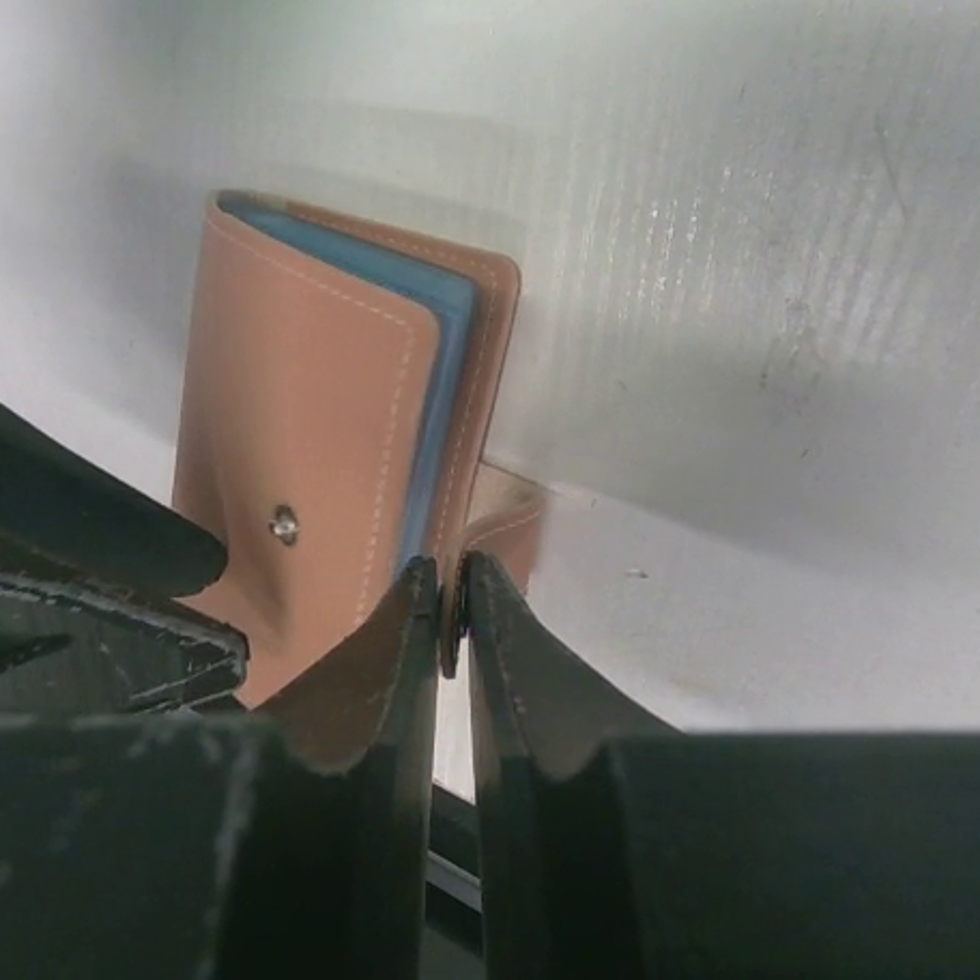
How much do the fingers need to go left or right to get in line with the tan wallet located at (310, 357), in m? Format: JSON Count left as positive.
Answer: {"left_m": 0.029}
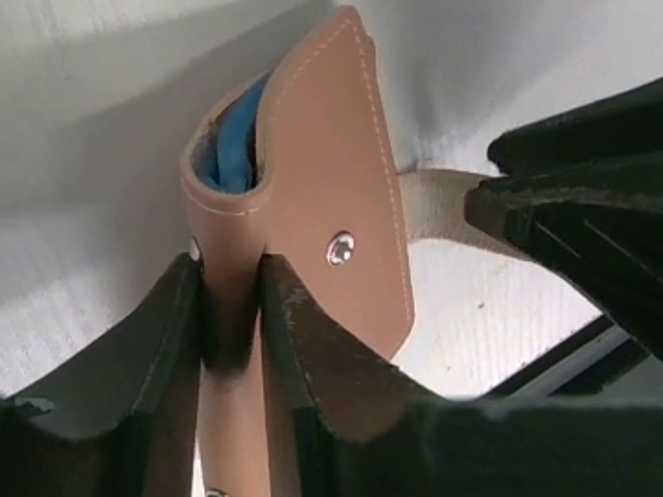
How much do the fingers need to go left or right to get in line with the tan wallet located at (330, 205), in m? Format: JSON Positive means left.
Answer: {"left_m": -0.023}
